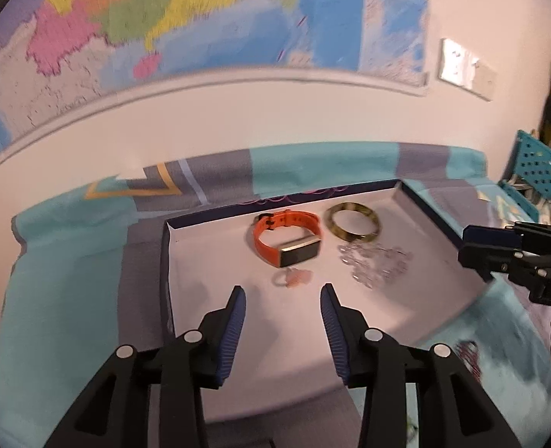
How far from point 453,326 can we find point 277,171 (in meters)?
0.28

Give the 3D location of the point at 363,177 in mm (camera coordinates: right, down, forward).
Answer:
(142, -76, 360)

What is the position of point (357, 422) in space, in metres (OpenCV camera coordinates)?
(0.056, 0.137, 0.113)

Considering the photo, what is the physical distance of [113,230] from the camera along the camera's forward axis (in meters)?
0.26

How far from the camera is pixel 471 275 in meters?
0.19

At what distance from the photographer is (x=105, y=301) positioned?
0.586 feet

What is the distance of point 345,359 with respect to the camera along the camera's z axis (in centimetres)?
6.9

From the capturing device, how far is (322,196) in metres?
0.26

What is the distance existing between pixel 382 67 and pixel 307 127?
15.8cm

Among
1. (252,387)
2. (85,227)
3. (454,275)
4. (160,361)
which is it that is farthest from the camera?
(85,227)

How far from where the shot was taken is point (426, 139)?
1.236 feet

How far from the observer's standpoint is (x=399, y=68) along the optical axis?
0.902 ft

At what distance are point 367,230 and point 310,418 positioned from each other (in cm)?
19.9

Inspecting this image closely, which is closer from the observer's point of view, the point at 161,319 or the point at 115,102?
the point at 161,319

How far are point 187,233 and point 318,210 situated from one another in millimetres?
145

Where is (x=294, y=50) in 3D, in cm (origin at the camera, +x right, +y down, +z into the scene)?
(2.2, -21.6, 23.6)

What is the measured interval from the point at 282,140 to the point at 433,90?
0.31 m

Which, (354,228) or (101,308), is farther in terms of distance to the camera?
(354,228)

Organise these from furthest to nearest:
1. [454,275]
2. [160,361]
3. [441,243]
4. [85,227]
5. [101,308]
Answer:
1. [85,227]
2. [441,243]
3. [454,275]
4. [101,308]
5. [160,361]

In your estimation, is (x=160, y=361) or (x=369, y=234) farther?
(x=369, y=234)

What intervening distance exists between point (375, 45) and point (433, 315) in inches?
13.81

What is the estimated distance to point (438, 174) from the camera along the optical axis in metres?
0.41

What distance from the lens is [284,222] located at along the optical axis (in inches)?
9.90
